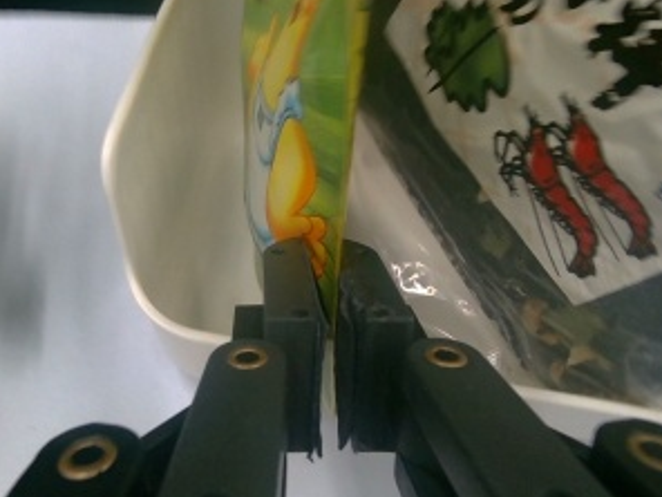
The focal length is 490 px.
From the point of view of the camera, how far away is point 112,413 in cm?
16.2

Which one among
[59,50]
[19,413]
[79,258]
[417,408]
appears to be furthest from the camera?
[59,50]

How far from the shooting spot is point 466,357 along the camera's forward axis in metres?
0.073

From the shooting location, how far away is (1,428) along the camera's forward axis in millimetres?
152

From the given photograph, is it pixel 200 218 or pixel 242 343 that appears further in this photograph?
pixel 200 218

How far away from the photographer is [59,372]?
0.543 feet

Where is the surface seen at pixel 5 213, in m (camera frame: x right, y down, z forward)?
(-0.141, -0.015, 0.196)

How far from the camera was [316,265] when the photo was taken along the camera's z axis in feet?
0.322

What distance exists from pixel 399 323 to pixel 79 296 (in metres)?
0.152

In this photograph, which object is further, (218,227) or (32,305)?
(218,227)

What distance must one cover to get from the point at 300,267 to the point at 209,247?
11.7 cm

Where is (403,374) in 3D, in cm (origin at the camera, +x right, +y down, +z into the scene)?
(1.0, 1.8, 7.3)

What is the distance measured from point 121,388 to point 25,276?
0.064 meters

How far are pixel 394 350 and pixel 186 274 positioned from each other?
0.129 meters

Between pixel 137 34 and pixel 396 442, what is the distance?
0.934ft

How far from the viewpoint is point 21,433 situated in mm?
152

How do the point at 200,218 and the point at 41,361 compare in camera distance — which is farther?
the point at 200,218

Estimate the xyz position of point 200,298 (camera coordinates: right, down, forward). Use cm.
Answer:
(-5.3, 2.0, 19.1)

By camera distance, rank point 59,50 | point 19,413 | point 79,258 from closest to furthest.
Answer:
1. point 19,413
2. point 79,258
3. point 59,50

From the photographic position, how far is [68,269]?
0.617ft

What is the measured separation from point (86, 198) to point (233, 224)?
68mm

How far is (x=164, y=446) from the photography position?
0.059 metres

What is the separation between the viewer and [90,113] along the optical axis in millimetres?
237
